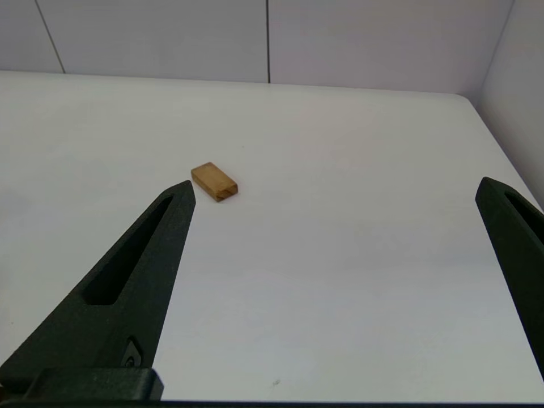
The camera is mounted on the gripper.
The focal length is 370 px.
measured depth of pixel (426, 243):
0.345 meters.
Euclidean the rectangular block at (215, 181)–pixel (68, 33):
0.469 meters.
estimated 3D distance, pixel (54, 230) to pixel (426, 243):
0.366 meters.
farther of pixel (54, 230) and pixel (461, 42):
Pixel (461, 42).
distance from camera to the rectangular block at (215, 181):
0.409 meters.
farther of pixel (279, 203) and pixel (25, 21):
Pixel (25, 21).
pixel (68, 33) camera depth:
0.661 meters.
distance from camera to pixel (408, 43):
0.588 meters.
